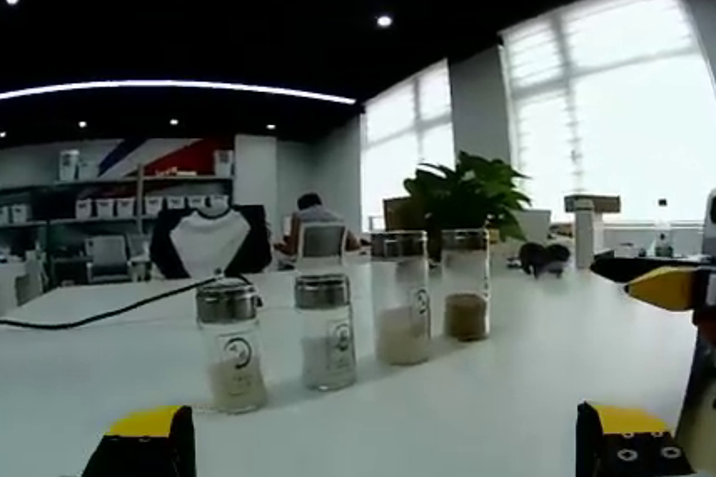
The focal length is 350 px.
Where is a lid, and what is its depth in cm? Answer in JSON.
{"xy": [327, 291], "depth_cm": 26.0}
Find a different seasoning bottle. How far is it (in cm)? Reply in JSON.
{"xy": [398, 251], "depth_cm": 30.5}
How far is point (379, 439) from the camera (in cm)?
18.8
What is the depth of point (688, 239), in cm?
158.9
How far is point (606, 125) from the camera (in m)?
1.977
